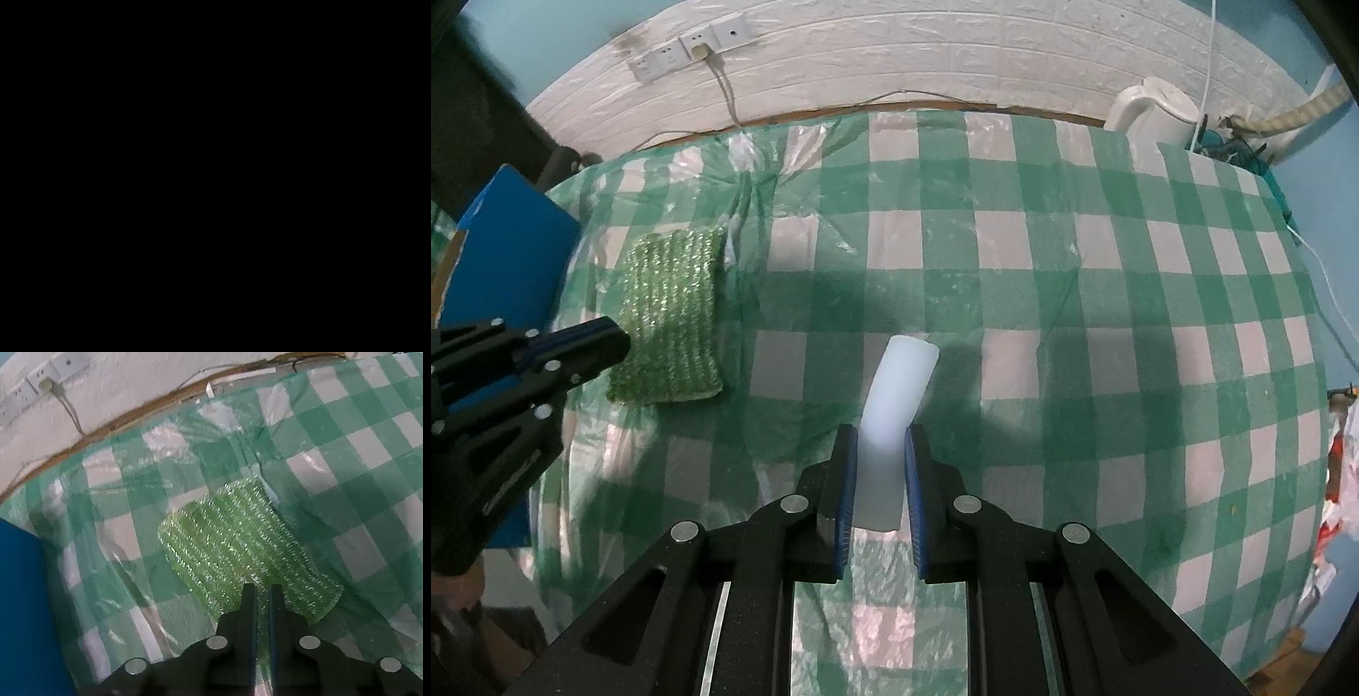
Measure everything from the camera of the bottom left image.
From where the picture was taken, the spot at pixel (60, 380) is about 0.55 meters away.
The distance from the camera to the spot at pixel (319, 486) is 0.18 meters.
The distance between the lens and the spot at pixel (96, 644) is 0.16 meters.
The spot at pixel (215, 370) lies at roughly 0.70 meters from the camera.
Taking depth into account, the spot at pixel (60, 380) and the spot at pixel (319, 486) are 0.72 meters apart.
The picture puts the spot at pixel (389, 593) at a depth of 0.14 meters.
The spot at pixel (148, 641) is at a depth of 0.15 meters.
The estimated depth of the spot at pixel (173, 656) from the camera is 0.14 meters.
